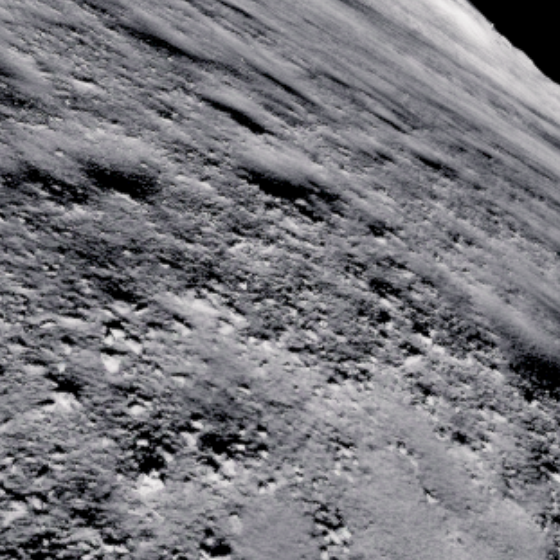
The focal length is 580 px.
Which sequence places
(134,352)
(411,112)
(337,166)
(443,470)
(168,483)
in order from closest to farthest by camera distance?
(168,483)
(134,352)
(443,470)
(337,166)
(411,112)

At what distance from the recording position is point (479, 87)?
103 ft

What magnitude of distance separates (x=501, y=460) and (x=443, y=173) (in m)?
5.11

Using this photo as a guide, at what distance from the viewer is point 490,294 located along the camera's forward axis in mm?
4690

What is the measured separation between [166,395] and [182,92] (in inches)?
117

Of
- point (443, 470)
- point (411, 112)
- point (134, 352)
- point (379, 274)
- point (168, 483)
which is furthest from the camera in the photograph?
point (411, 112)

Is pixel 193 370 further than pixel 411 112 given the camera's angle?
No

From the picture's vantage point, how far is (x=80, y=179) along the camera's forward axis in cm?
267

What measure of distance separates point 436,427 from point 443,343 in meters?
0.82

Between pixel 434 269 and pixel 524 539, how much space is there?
2175 mm

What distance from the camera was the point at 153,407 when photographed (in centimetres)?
197

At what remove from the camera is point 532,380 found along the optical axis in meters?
3.83

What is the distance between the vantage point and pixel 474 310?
422cm

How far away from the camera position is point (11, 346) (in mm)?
1818

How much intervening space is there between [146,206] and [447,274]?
8.44 feet

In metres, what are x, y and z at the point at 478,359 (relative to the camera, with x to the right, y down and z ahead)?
(1.20, 0.44, 3.63)

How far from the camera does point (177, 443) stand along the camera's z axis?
192cm

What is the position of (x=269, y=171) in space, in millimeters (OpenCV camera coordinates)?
(-76, -793, 4068)

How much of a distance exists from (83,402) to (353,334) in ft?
5.06

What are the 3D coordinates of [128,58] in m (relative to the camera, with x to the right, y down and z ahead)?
(-1.18, -1.73, 4.25)

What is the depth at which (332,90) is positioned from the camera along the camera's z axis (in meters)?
7.65

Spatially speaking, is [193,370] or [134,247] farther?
[134,247]

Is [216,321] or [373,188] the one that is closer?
[216,321]
